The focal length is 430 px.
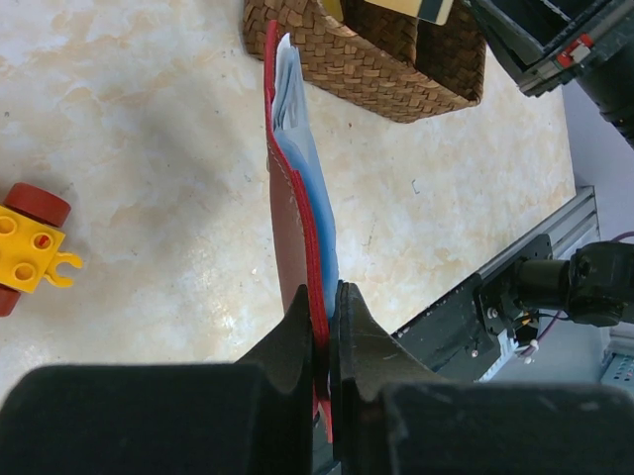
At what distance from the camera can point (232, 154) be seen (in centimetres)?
30.0

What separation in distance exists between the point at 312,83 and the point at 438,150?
17.7cm

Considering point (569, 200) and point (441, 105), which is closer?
point (441, 105)

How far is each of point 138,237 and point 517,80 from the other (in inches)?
10.27

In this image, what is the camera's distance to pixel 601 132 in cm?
68.5

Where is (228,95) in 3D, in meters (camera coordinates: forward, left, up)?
(0.298, 0.061, 0.099)

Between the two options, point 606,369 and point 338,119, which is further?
point 606,369

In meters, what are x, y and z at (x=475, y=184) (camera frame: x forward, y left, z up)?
(0.496, -0.187, 0.062)

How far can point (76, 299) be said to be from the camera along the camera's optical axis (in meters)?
0.241

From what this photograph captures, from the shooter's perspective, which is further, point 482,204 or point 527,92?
point 482,204

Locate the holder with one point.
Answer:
(293, 198)

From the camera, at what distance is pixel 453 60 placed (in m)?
0.386

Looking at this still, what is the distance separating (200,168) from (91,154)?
0.065 metres

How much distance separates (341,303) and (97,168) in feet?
0.634

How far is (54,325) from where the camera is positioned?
23.5 centimetres

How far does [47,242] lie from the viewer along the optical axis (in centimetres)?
20.8

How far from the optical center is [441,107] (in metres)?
0.361

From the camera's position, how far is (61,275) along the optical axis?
0.236 metres
